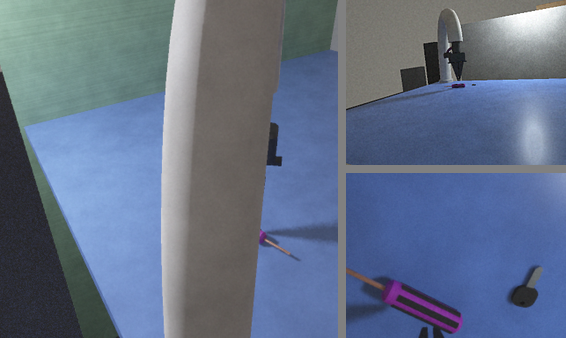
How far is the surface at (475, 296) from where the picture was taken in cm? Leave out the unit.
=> 19.9
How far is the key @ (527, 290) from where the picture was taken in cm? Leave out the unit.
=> 19.9
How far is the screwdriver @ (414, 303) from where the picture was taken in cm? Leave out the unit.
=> 17.0
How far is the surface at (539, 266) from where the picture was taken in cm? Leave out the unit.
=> 19.1
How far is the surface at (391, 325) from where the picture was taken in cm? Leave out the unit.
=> 20.0
